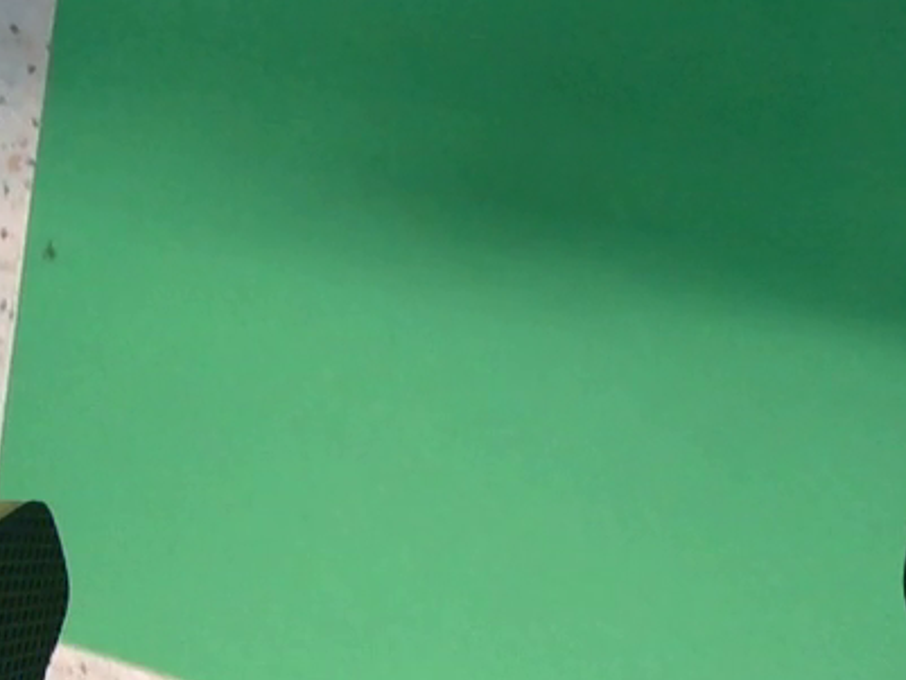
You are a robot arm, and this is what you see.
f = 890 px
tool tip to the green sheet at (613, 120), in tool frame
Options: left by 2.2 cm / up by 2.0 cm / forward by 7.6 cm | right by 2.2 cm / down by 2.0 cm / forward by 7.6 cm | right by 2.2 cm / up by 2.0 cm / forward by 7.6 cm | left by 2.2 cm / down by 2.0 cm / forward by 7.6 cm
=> right by 2.2 cm / up by 2.0 cm / forward by 7.6 cm
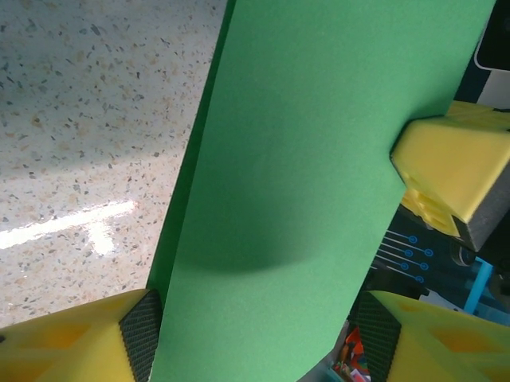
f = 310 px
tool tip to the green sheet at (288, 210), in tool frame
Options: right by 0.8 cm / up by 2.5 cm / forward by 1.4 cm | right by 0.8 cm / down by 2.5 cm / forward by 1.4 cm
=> right by 0.8 cm / up by 2.5 cm / forward by 1.4 cm
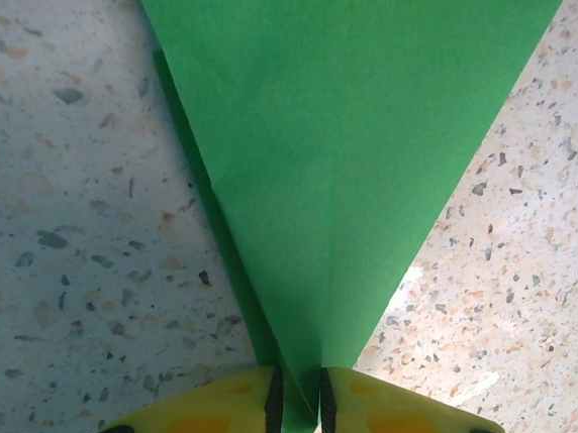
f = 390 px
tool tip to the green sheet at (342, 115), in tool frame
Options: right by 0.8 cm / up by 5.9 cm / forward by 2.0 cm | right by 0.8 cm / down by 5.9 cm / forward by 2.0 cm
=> right by 0.8 cm / up by 5.9 cm / forward by 2.0 cm
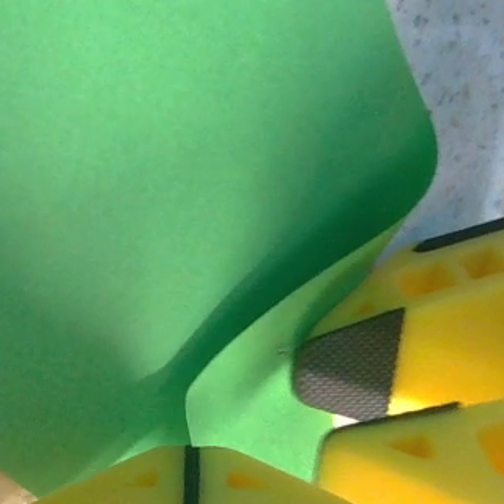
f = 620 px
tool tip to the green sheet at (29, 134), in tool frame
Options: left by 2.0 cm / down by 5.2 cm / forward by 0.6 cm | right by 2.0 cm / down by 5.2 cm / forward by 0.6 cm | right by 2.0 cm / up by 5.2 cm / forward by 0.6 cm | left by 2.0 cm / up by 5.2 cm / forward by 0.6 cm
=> left by 2.0 cm / up by 5.2 cm / forward by 0.6 cm
